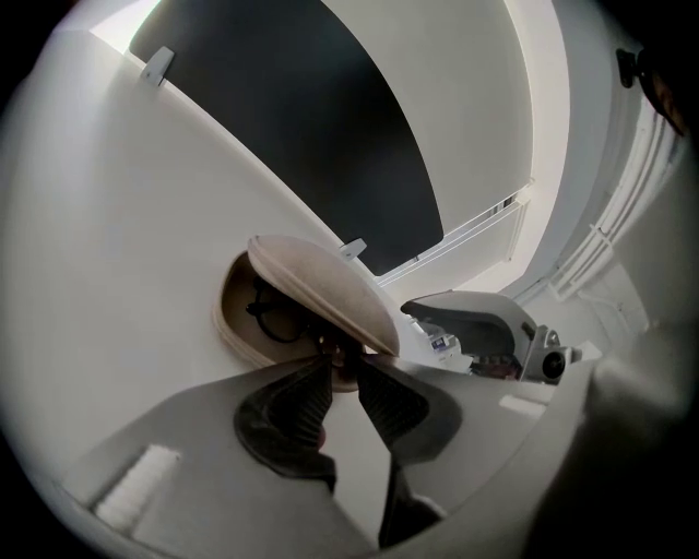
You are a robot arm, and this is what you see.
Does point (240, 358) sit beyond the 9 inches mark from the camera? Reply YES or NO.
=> NO
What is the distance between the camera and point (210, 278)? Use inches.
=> approx. 4.2 inches
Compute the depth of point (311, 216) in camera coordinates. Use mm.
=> approx. 323 millimeters
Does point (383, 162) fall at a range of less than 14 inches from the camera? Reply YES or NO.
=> YES
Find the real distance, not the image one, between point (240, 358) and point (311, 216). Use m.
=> approx. 0.289 meters
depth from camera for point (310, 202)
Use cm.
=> approx. 29.4 centimeters
